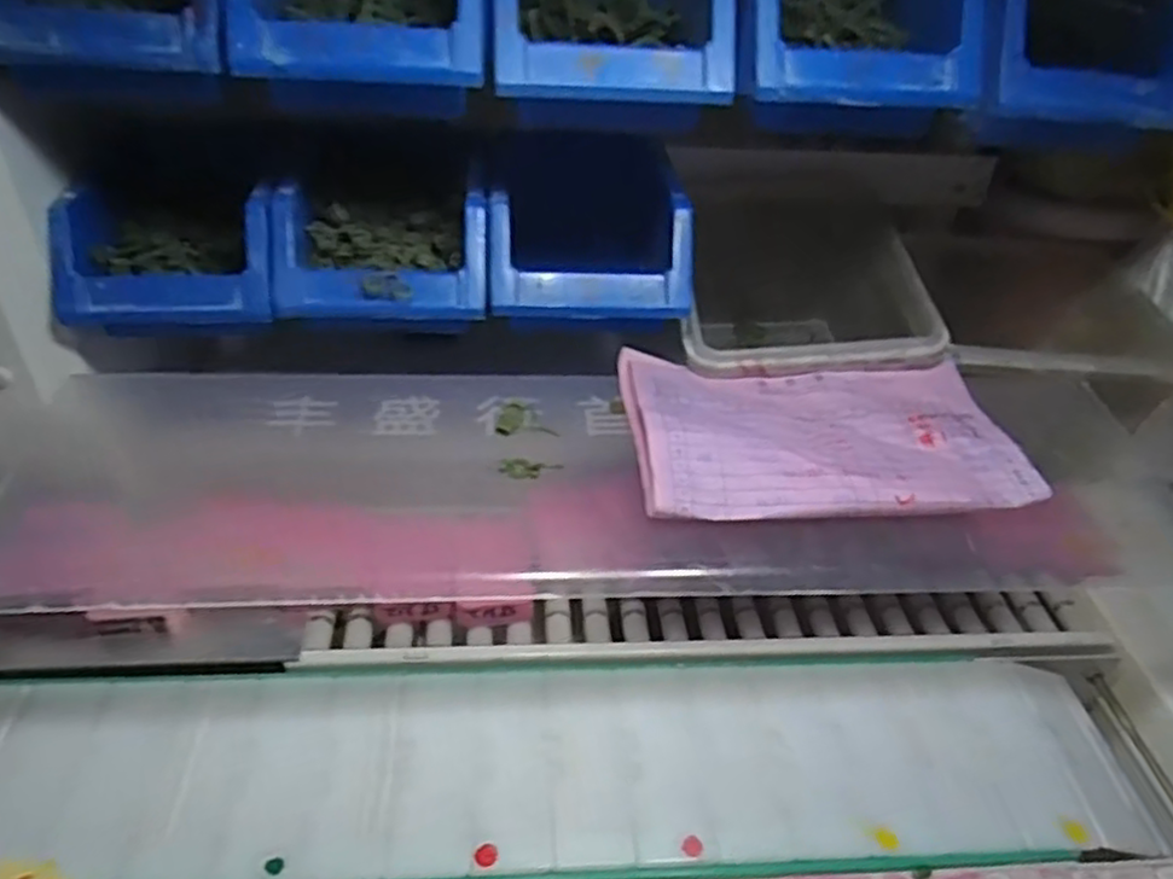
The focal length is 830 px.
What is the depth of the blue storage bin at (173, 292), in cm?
50.7
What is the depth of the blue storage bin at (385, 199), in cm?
51.9
